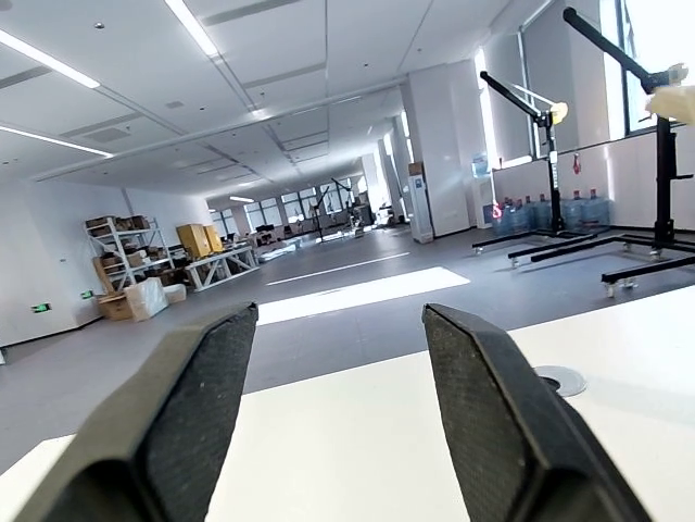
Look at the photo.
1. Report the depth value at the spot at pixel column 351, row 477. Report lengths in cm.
Close to 29.7 cm.
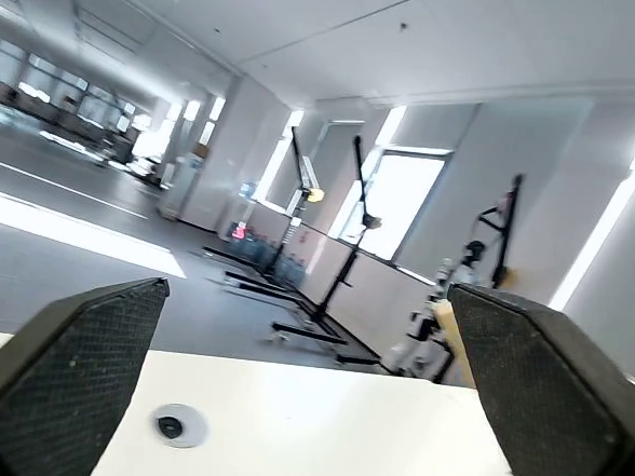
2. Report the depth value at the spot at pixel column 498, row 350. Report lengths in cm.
Close to 7.2 cm.
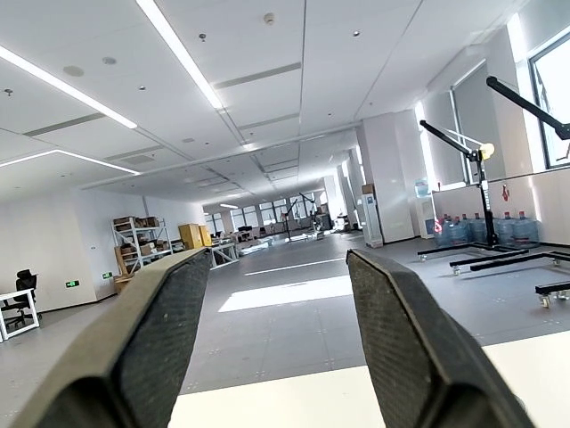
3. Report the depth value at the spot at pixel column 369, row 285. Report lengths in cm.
Close to 8.0 cm.
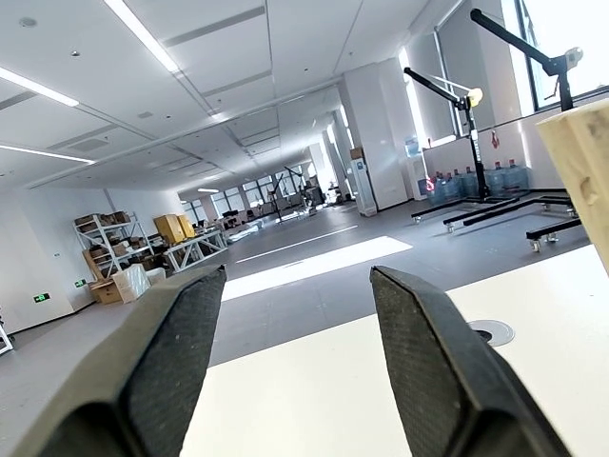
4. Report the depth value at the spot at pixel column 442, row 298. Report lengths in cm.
Close to 6.9 cm.
